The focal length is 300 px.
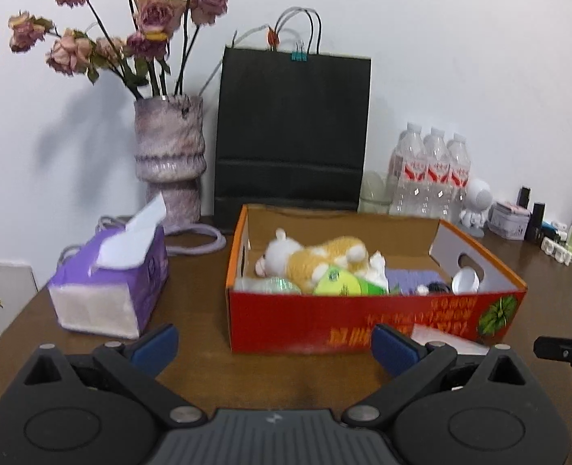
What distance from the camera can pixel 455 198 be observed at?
0.624 meters

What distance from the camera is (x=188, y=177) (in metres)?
0.494

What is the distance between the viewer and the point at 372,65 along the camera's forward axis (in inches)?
21.55

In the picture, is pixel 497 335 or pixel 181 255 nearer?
pixel 497 335

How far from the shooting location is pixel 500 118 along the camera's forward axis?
0.599 metres

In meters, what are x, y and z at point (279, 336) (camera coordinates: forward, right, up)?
(0.252, -0.005, -0.089)

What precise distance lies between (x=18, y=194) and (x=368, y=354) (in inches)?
33.90

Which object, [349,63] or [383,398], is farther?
[349,63]

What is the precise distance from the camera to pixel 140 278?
0.267m

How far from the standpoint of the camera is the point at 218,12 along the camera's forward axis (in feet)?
1.159

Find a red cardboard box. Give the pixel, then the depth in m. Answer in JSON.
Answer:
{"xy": [359, 324], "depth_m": 0.251}

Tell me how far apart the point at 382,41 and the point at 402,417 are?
675 mm

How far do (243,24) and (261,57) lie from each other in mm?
141

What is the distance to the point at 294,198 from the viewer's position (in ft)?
1.719

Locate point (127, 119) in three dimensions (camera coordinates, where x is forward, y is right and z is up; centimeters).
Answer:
(54.4, -32.8, 24.2)

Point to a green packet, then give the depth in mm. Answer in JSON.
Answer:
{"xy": [336, 285], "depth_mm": 292}

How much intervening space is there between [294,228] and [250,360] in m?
0.239

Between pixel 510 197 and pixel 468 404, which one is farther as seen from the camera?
pixel 510 197

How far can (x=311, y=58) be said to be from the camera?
45.3 centimetres

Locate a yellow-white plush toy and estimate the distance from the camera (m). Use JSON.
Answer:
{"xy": [318, 259], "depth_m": 0.321}

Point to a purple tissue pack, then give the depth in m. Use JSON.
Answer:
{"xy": [115, 287], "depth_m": 0.236}

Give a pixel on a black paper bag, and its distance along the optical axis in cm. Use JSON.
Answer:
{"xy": [294, 141], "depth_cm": 49.2}
